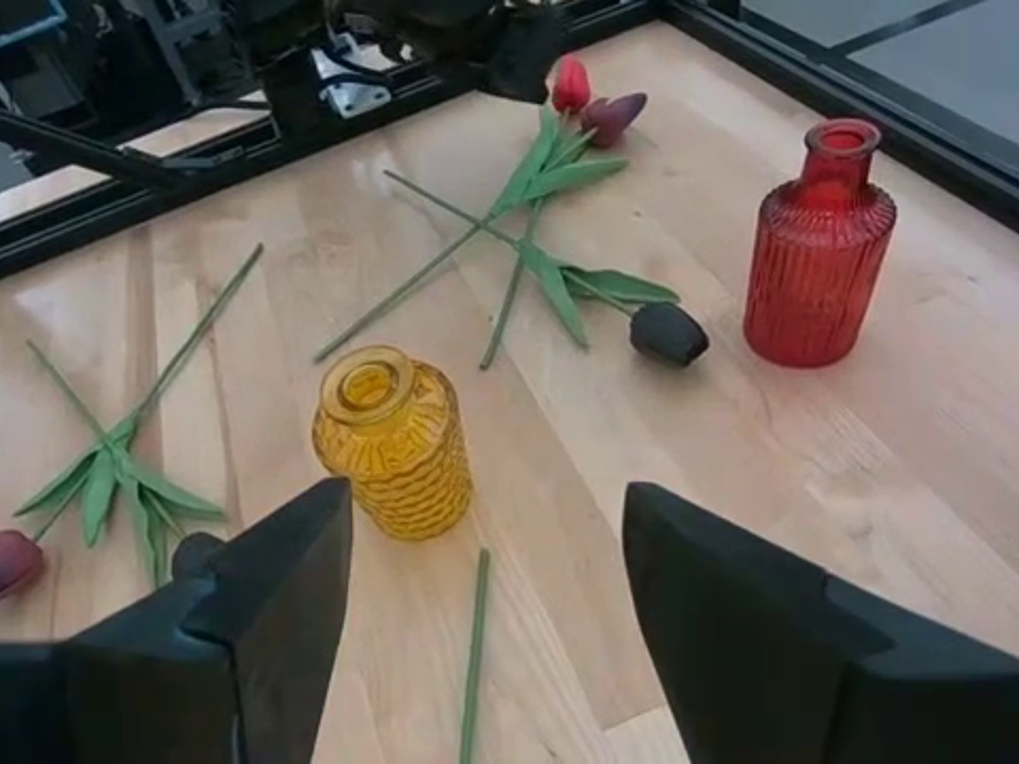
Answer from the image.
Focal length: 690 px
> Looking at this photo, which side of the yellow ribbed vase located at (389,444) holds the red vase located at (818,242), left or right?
right
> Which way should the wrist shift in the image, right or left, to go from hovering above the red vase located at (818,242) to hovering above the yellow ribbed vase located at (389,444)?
left
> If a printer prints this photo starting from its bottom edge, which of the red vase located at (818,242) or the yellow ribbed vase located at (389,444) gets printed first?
the yellow ribbed vase
